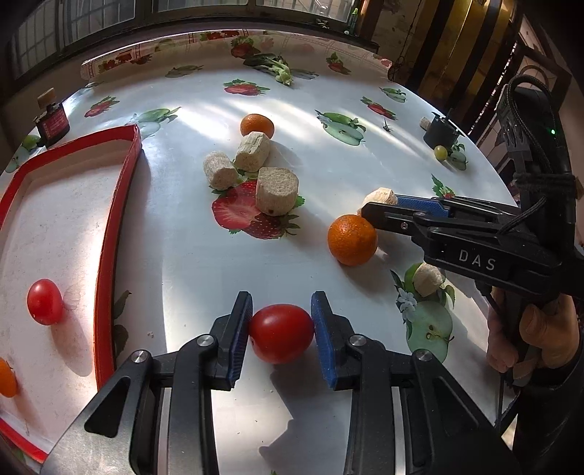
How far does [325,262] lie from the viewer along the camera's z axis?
159 mm

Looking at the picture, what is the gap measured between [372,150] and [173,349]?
0.30m

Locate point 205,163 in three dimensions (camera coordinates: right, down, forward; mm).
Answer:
(-61, -62, 170)

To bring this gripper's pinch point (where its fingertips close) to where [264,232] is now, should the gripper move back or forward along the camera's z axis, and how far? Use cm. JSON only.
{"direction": "forward", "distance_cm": 3.4}

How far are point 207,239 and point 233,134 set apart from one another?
13.6 cm

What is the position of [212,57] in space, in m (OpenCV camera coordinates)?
(-0.164, -0.444, 0.396)

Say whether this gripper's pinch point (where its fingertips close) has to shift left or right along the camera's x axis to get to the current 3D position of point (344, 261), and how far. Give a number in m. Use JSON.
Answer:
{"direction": "right", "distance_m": 0.044}

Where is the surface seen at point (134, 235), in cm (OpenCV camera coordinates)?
(-11.0, -0.4, 14.5)

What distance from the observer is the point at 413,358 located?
0.06m

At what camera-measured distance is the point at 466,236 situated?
3.18 inches

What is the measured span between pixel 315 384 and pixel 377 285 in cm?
8.5

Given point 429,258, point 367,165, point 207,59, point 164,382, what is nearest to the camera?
point 164,382

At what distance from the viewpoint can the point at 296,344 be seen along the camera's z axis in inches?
3.90

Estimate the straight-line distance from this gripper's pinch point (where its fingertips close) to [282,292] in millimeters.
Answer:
12

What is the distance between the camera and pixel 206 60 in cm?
39.3

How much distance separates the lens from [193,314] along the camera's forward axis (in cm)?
12.5

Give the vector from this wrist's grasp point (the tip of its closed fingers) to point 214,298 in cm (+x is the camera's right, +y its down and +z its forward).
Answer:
(-4.1, 0.2, 0.2)

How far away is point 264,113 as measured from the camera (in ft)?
0.86

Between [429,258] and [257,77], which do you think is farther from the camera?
[257,77]

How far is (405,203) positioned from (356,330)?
0.363ft

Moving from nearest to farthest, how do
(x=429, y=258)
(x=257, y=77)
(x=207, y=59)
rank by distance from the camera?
(x=429, y=258), (x=257, y=77), (x=207, y=59)

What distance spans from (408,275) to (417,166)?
189mm

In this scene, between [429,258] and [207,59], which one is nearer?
[429,258]

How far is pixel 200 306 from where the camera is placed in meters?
0.13

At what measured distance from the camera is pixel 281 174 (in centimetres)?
16.3

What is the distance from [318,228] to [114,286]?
6.27 inches

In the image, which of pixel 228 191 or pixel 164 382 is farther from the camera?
pixel 228 191
